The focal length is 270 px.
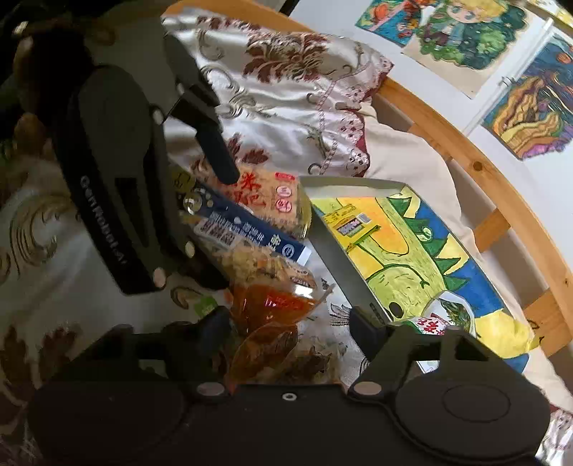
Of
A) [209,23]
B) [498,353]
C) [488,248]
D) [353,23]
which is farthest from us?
[353,23]

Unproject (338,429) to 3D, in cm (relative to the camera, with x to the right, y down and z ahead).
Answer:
(1.0, 3.6, 4.4)

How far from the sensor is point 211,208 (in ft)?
0.728

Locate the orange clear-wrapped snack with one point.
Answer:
[272, 308]

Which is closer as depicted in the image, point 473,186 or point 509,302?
point 509,302

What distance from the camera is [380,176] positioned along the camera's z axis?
447 mm

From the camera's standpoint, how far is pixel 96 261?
0.144m

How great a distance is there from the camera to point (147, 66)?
0.293ft

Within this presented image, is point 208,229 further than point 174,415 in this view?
Yes

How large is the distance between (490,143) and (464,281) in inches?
13.21

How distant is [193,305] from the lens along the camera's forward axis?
0.541 ft

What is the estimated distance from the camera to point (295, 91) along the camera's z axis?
1.407 ft

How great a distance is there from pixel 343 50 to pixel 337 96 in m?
0.102

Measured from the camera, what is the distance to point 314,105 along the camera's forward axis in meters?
0.429

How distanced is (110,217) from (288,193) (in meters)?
0.211

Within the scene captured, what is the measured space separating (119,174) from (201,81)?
0.120 m

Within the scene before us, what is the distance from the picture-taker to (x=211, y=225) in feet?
0.641

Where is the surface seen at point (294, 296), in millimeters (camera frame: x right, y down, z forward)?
(2, 26, 141)
